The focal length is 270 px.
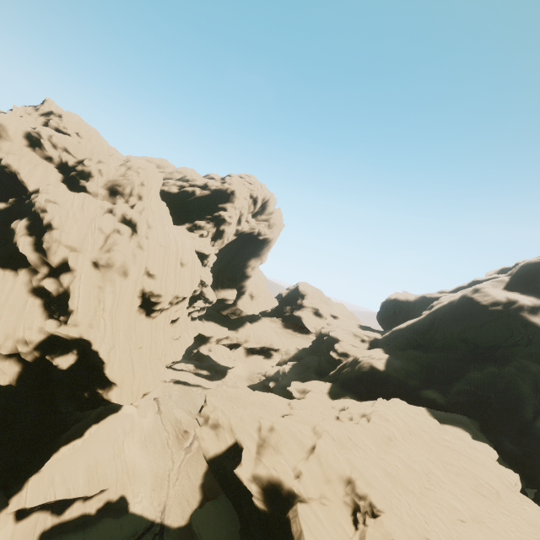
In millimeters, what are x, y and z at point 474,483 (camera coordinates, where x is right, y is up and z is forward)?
(18898, -19677, 24938)

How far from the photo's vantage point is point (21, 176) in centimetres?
3681

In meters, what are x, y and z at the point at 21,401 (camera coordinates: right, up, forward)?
(-24.27, -12.82, 26.38)

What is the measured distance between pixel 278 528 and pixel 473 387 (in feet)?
107

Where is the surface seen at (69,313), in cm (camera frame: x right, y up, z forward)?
(-2130, -462, 2870)

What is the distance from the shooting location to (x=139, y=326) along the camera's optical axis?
35.7 m

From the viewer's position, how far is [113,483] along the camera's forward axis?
3478 centimetres

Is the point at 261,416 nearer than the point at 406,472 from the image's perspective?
No

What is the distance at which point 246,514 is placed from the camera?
23.1 meters

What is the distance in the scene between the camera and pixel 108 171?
43.1 metres

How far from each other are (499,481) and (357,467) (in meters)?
14.1

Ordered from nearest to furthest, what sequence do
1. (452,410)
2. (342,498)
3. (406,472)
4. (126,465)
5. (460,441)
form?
1. (342,498)
2. (406,472)
3. (460,441)
4. (452,410)
5. (126,465)

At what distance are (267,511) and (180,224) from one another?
45657 millimetres

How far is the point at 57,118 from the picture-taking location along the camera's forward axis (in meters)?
51.0

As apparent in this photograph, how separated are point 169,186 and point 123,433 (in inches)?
1755

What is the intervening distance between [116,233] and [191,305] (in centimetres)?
2370

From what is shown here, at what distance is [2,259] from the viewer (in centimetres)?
2994

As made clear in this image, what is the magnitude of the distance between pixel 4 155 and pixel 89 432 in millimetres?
41028

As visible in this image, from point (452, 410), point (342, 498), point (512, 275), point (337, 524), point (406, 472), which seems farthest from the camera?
point (512, 275)

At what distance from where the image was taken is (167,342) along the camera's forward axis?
39812mm

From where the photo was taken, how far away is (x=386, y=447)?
26422 millimetres

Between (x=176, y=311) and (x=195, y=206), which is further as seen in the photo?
(x=195, y=206)

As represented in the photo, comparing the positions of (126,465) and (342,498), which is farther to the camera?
(126,465)
